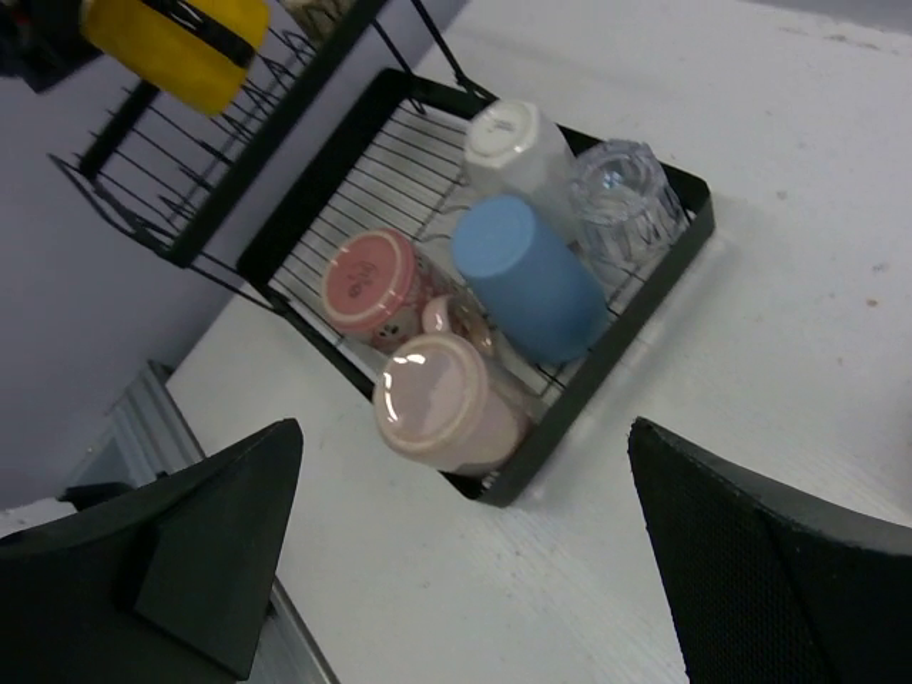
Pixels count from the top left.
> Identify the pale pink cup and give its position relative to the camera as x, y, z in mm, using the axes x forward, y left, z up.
[342, 17, -32]
